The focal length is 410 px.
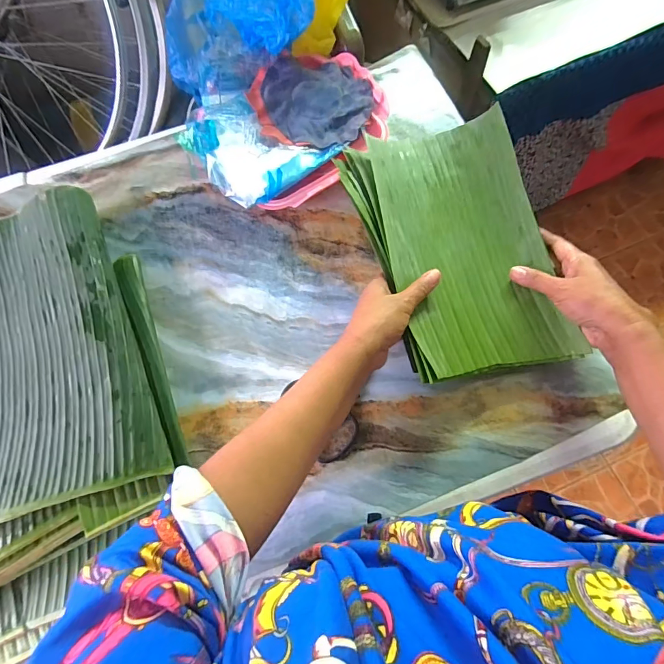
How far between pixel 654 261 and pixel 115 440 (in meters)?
1.747

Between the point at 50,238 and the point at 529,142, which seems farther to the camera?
the point at 529,142

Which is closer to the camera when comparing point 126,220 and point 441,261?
point 441,261

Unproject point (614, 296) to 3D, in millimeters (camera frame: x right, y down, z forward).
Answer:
(260, -32, 375)

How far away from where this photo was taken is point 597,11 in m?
0.879

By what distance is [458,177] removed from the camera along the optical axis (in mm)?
494

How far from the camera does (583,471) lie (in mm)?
1251

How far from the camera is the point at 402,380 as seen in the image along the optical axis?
1.503 feet

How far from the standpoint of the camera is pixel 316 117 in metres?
0.539

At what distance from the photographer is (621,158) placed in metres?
1.319

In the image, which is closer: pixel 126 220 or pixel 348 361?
pixel 348 361

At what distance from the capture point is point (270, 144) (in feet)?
1.726

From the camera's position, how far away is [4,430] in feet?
1.365

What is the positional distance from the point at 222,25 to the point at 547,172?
39.51 inches

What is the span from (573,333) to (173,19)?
66.5 cm

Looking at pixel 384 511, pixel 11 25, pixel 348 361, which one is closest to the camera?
pixel 348 361

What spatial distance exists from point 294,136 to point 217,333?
0.910 ft

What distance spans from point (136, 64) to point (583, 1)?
944 millimetres

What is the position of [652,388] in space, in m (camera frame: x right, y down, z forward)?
(0.270, 0.048, 0.344)

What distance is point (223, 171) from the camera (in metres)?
0.494

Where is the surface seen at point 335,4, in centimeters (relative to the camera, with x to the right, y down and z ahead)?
(0.4, -44.3, 54.9)

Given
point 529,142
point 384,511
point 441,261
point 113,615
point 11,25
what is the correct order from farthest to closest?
point 529,142 → point 11,25 → point 441,261 → point 384,511 → point 113,615

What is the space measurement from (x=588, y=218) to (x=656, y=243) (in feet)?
0.783
